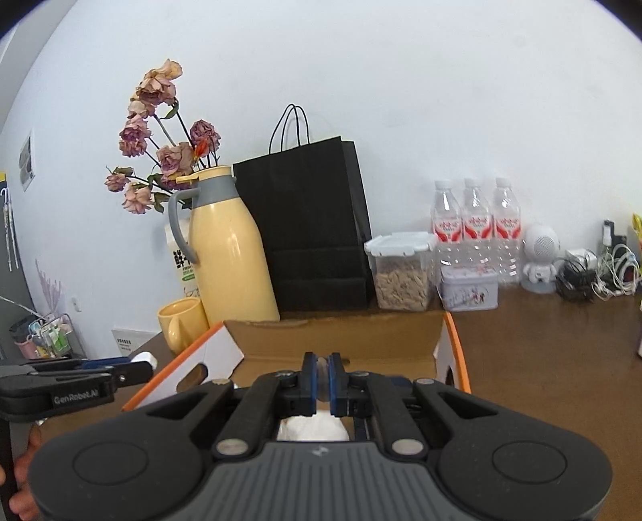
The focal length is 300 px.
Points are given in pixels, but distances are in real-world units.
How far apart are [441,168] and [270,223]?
1.210 ft

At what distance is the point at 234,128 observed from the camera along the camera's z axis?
2.108 feet

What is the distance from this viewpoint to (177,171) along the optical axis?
50.6 centimetres

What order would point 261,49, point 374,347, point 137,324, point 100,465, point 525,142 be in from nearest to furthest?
point 100,465 < point 374,347 < point 525,142 < point 261,49 < point 137,324

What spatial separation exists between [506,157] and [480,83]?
16.7 centimetres

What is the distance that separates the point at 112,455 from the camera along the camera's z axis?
0.04 m

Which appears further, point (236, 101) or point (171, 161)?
point (236, 101)

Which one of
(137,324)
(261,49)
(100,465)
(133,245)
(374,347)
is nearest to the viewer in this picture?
(100,465)

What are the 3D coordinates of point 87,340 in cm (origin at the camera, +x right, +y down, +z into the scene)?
(-137.8, 30.0, 133.8)

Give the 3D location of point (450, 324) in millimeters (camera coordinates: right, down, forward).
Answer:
(147, 40, 317)

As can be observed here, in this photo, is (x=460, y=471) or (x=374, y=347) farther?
(x=374, y=347)

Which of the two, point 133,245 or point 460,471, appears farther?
point 133,245

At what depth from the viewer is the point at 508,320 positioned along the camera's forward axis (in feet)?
1.39

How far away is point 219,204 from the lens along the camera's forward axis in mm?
474

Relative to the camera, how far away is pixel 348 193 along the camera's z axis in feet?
1.65

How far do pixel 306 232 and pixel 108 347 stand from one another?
4.412 feet

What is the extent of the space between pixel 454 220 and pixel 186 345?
0.56m

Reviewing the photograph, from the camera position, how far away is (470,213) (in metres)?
0.52

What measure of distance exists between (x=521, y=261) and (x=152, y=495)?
65.9cm

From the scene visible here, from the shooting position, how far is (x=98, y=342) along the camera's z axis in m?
1.29

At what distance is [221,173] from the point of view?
0.47 meters

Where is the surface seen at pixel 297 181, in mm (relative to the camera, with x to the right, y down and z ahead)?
(-47, -204, 540)

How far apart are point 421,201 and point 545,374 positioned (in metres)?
0.42
